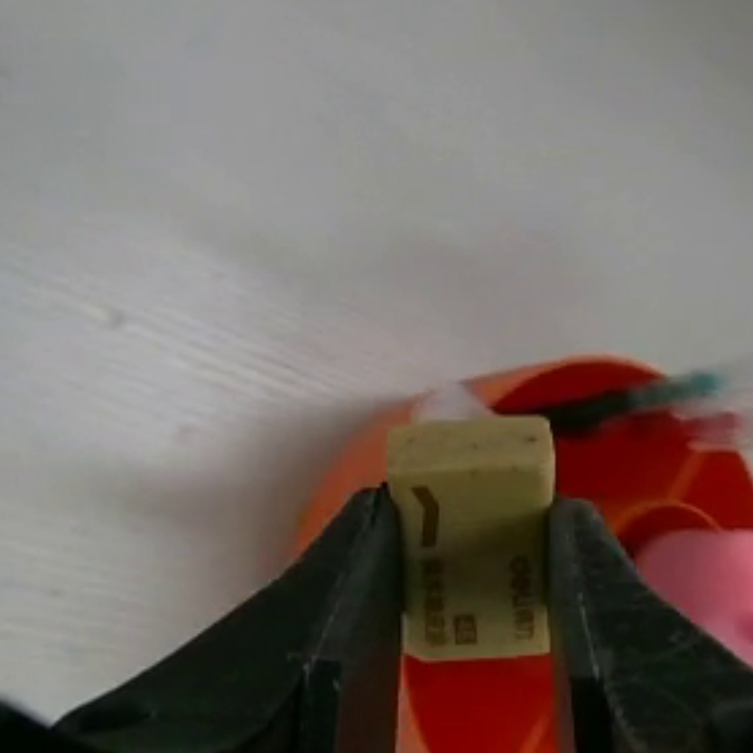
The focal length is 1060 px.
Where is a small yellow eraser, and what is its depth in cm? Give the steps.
Location: (472, 480)
Edge pixels: (471, 421), (471, 656)
Size in pixels = 656 − 421 = 235 px
True size ≈ 3.2 cm
Depth = focal length × true size / size in pixels = 1060 × 3.2 / 235 = 14.4 cm
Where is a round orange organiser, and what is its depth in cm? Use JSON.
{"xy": [478, 748], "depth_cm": 29.9}
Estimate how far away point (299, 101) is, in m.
0.369
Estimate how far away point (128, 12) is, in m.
0.336
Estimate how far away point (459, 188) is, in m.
0.407
